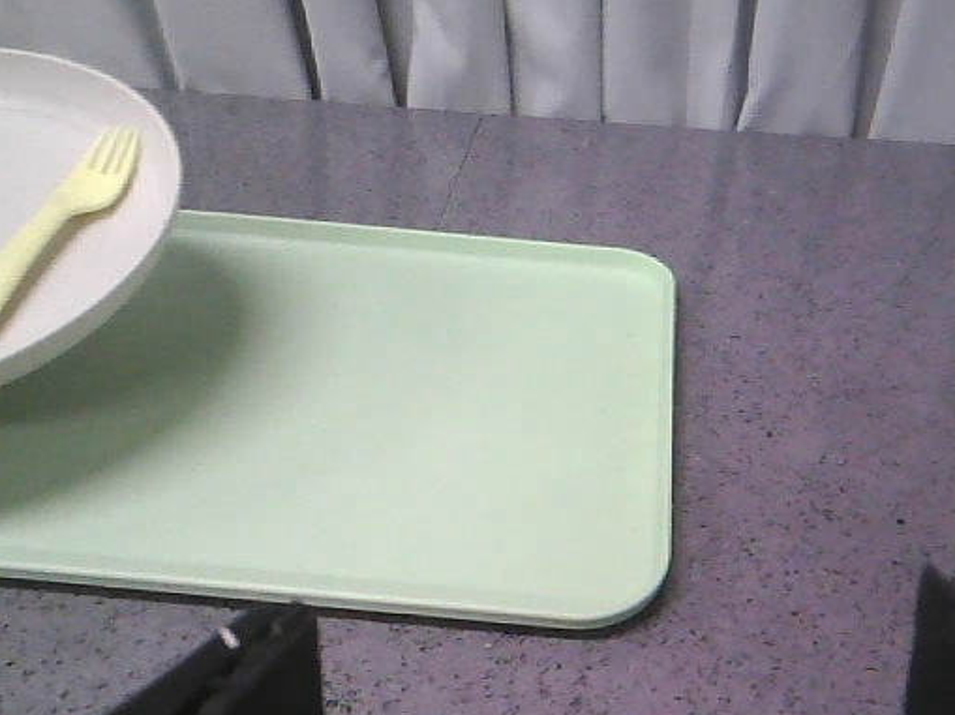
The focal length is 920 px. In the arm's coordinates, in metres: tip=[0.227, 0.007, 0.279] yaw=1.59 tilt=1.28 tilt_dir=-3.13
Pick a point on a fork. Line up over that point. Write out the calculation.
Fork: pixel (98, 181)
Where the gripper would land: below the image
Error right in the image ≈ -0.225 m
Error up in the image ≈ 0.322 m
Image right, in the arm's axes = (cos(yaw), sin(yaw)) = (cos(1.59), sin(1.59)) = (-0.019, 1.000)
Image up, in the arm's axes = (-sin(yaw), cos(yaw)) = (-1.000, -0.019)
Move = error right × image right + error up × image up = -0.225 × (-0.019, 1.000) + 0.322 × (-1.000, -0.019) = (-0.318, -0.231) m
Goal = tip + move = (0.227, 0.007) + (-0.318, -0.231) = (-0.091, -0.224) m
Length of the move = √((-0.318)² + (-0.231)²) = 0.393 m
Lined up before the move (within 0.02 m)? 0.393 ≥ 0.02, so no
